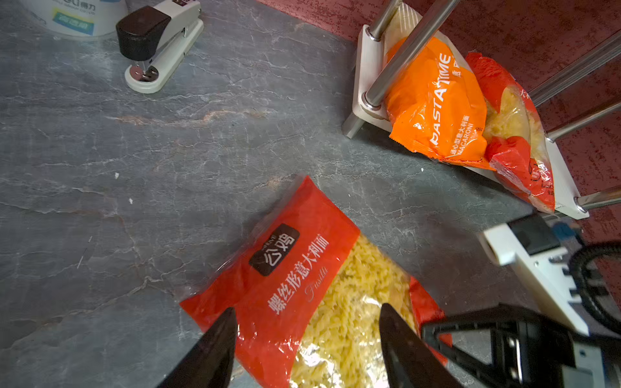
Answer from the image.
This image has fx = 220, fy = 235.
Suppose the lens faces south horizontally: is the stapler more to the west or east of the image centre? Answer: east
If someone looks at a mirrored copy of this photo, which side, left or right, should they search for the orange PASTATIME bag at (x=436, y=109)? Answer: left
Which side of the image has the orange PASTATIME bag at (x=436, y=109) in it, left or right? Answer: right
